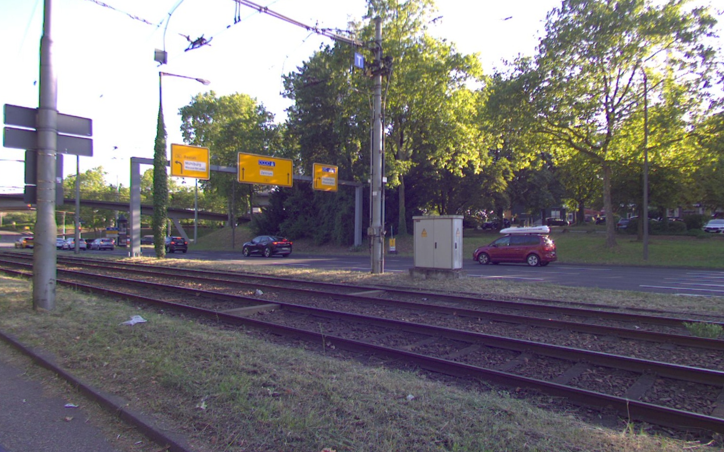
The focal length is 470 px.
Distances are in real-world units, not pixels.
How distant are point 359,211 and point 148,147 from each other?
64.7 ft

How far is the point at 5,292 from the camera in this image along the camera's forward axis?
10.8 m

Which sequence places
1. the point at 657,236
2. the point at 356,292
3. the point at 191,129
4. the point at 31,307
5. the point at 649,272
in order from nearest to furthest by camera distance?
the point at 31,307 → the point at 356,292 → the point at 649,272 → the point at 657,236 → the point at 191,129

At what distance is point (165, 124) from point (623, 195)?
32153 mm

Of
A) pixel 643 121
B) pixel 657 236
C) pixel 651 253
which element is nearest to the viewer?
pixel 651 253

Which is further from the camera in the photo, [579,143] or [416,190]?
[416,190]

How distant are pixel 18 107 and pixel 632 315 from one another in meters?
11.3

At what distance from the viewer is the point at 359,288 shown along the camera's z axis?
41.3 feet

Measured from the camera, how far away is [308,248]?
45651 millimetres

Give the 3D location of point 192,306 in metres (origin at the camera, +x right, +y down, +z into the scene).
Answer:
(-3.71, 1.71, 10.33)

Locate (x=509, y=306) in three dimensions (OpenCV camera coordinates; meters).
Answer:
(3.09, 1.63, 9.74)

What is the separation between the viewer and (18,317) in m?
7.74

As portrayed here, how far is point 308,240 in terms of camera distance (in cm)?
4728

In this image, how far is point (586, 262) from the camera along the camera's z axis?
2561 centimetres

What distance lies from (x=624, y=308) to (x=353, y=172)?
37.6 metres

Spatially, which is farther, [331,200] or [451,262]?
[331,200]

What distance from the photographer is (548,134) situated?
33577 mm

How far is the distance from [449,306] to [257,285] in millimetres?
6877

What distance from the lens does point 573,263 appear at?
25.8m

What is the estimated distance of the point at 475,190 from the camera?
4522 cm

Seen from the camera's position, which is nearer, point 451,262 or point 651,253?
point 451,262

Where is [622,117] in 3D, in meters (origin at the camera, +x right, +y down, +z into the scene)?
(14.65, -5.93, 26.06)

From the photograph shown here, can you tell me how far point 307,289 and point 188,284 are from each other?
3.99 m
